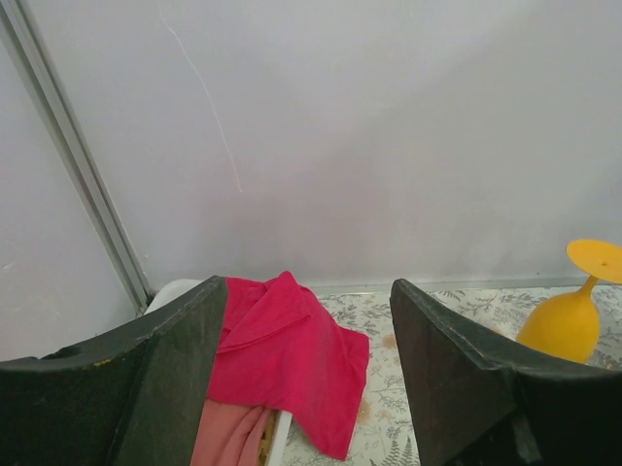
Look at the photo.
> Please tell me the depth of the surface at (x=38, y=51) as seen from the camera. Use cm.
46.3 centimeters
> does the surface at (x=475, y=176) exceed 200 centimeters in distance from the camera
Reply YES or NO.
NO
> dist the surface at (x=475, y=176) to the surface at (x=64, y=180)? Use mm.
642 millimeters
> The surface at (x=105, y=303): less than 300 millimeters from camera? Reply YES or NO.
NO
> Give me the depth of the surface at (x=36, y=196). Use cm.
49.3 centimeters
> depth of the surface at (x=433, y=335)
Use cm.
9.6 centimeters
